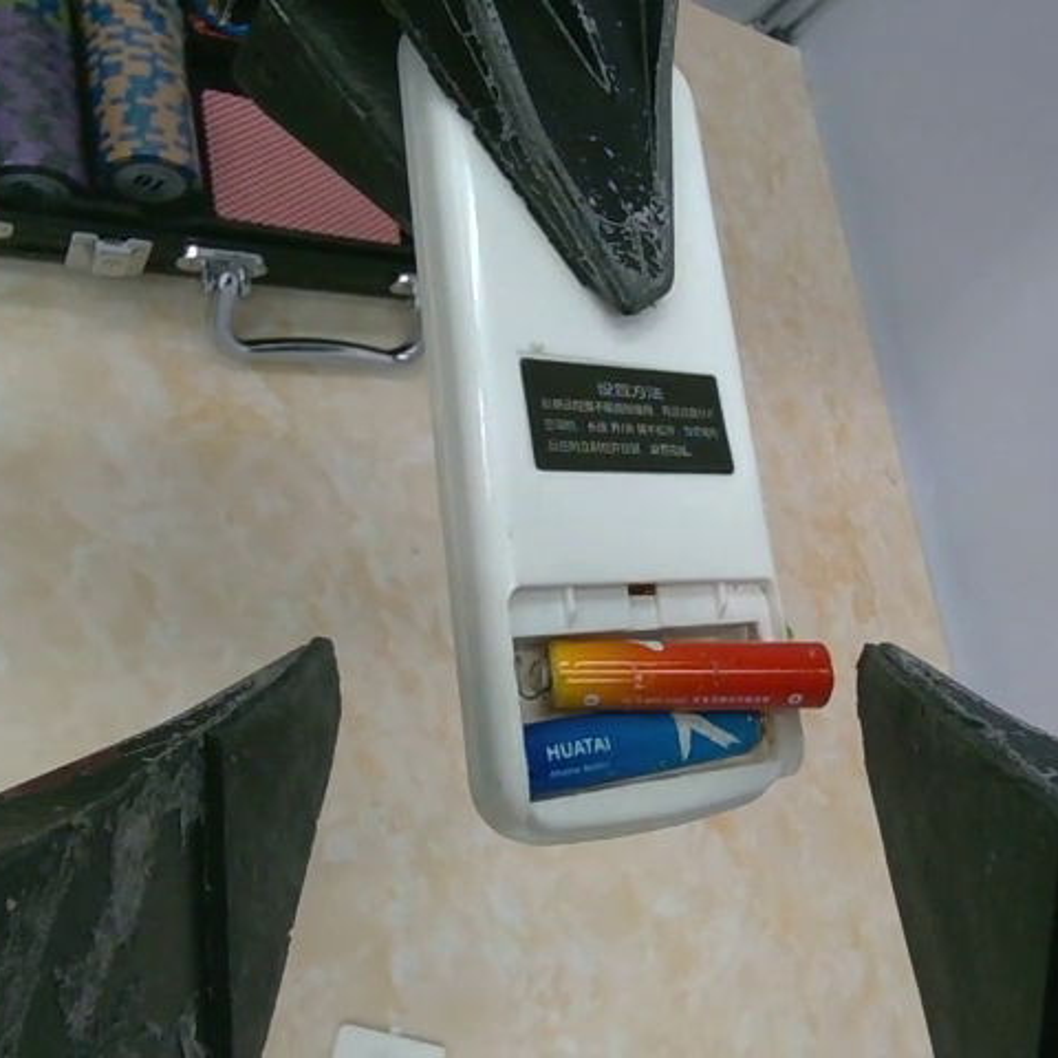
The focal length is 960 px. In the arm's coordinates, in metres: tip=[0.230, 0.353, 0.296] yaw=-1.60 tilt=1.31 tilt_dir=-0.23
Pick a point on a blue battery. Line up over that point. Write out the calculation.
Blue battery: pixel (605, 748)
Where the gripper would land: (596, 666)
Gap right in the picture ≈ -0.007 m
Gap up in the picture ≈ -0.015 m
Picture right, in the arm's axes = (cos(yaw), sin(yaw)) = (cos(-1.60), sin(-1.60)) = (-0.029, -1.000)
Picture up, in the arm's axes = (-sin(yaw), cos(yaw)) = (1.000, -0.029)
Move = gap right × picture right + gap up × picture up = -0.007 × (-0.029, -1.000) + (-0.015) × (1.000, -0.029) = (-0.015, 0.007) m
Target = tip + move = (0.230, 0.353) + (-0.015, 0.007) = (0.215, 0.360) m
Distance to move = √((-0.015)² + 0.007²) = 0.017 m
Lined up to begin with (within 0.02 m)? 0.017 < 0.02, so yes
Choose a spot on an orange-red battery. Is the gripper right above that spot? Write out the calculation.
Orange-red battery: pixel (611, 673)
Where the gripper would land: (596, 666)
Gap right in the picture ≈ -0.008 m
Gap up in the picture ≈ -0.005 m
Picture right, in the arm's axes = (cos(yaw), sin(yaw)) = (cos(-1.60), sin(-1.60)) = (-0.029, -1.000)
Picture up, in the arm's axes = (-sin(yaw), cos(yaw)) = (1.000, -0.029)
Move = gap right × picture right + gap up × picture up = -0.008 × (-0.029, -1.000) + (-0.005) × (1.000, -0.029) = (-0.005, 0.008) m
Target = tip + move = (0.230, 0.353) + (-0.005, 0.008) = (0.225, 0.361) m
Distance to move = √((-0.005)² + 0.008²) = 0.009 m
Lined up (within 0.02 m)? 0.009 < 0.02, so yes
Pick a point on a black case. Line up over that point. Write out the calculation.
Black case: pixel (98, 236)
Where the gripper would land: (596, 666)
Gap right in the picture ≈ -0.063 m
Gap up in the picture ≈ 0.205 m
Picture right, in the arm's axes = (cos(yaw), sin(yaw)) = (cos(-1.60), sin(-1.60)) = (-0.029, -1.000)
Picture up, in the arm's axes = (-sin(yaw), cos(yaw)) = (1.000, -0.029)
Move = gap right × picture right + gap up × picture up = -0.063 × (-0.029, -1.000) + 0.205 × (1.000, -0.029) = (0.207, 0.057) m
Target = tip + move = (0.230, 0.353) + (0.207, 0.057) = (0.437, 0.410) m
Distance to move = √(0.207² + 0.057²) = 0.215 m
Lined up to begin with (within 0.02 m)? 0.215 ≥ 0.02, so no
